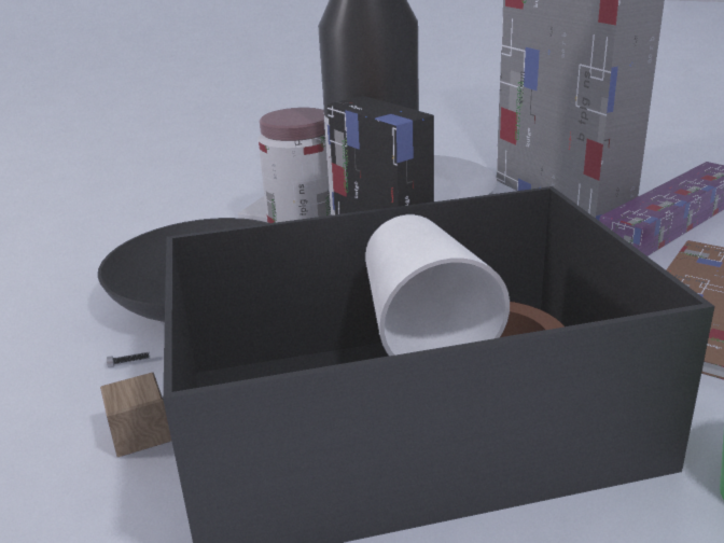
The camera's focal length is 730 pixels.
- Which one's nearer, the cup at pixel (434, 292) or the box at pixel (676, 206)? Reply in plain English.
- It looks like the cup is nearer.
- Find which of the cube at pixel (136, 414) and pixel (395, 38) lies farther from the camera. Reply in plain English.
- That would be pixel (395, 38).
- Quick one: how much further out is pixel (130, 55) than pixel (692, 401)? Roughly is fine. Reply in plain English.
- Estimated 144 centimeters.
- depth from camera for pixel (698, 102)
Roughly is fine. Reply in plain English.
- Pixel (698, 102) sits about 122 centimeters away.
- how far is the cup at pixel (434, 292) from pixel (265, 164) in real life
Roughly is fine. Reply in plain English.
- About 26 centimeters, straight-line.
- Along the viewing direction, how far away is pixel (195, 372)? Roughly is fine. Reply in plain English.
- 57 centimeters.
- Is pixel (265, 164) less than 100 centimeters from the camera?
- yes
